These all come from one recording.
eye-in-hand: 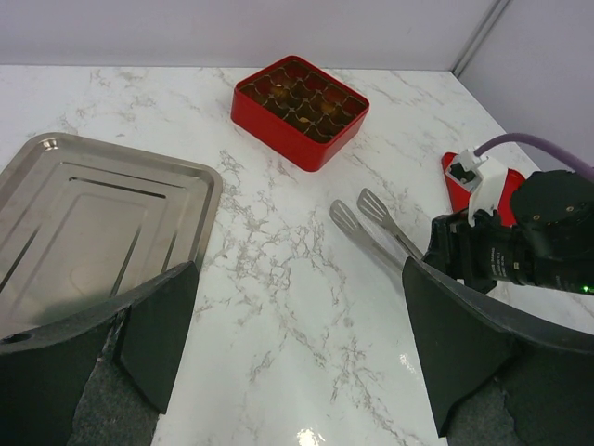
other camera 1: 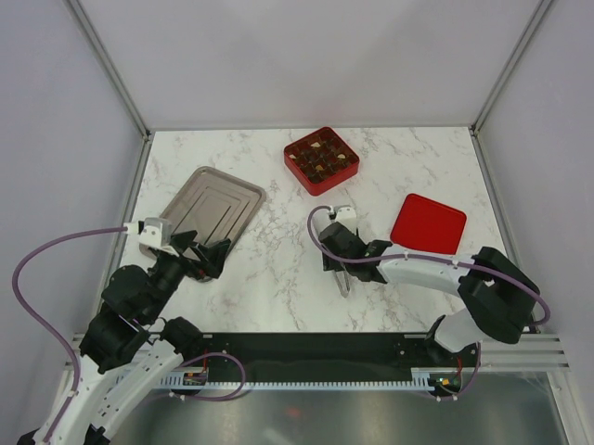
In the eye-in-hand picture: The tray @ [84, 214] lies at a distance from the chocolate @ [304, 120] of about 365 millimeters.
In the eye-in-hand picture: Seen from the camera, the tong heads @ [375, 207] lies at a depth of 586 millimeters.
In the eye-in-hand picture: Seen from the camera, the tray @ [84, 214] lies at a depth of 447 millimeters.
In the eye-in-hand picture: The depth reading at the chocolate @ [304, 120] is 623 millimeters.
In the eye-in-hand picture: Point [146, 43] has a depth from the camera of 636 millimeters.
